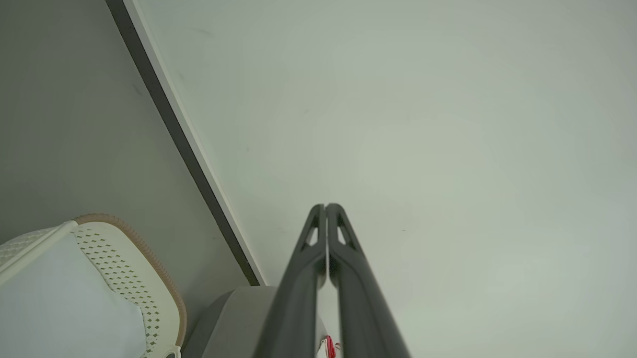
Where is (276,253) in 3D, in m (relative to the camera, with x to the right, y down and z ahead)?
(-0.148, 0.268, 0.900)

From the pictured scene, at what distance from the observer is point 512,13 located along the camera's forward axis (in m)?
0.492

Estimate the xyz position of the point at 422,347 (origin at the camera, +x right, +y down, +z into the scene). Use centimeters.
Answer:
(48.7, 78.8, 113.0)

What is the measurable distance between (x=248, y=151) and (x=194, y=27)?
30.2cm

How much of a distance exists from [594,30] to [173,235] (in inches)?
41.33

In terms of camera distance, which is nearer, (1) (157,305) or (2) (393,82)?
(1) (157,305)

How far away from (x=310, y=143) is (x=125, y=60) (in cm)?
46.5

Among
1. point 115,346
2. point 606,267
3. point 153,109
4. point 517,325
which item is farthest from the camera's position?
point 517,325

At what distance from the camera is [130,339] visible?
0.434 m

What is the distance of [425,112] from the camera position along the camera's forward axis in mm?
607

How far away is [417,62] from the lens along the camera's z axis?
0.555m

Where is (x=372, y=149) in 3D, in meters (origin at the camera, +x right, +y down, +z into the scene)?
(0.142, -0.077, 0.665)

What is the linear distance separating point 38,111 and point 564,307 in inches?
62.58

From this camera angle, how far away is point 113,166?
52.0 centimetres

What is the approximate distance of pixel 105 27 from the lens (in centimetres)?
53.7

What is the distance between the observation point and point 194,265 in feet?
2.342

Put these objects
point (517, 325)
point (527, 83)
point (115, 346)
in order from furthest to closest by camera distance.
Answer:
point (517, 325) → point (527, 83) → point (115, 346)

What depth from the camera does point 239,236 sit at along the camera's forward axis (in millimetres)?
854

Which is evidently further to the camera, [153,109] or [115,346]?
[153,109]

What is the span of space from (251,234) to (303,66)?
55.9 centimetres

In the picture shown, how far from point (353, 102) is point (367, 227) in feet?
1.293

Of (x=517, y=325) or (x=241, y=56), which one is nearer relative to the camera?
(x=241, y=56)

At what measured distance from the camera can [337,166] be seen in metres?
0.700
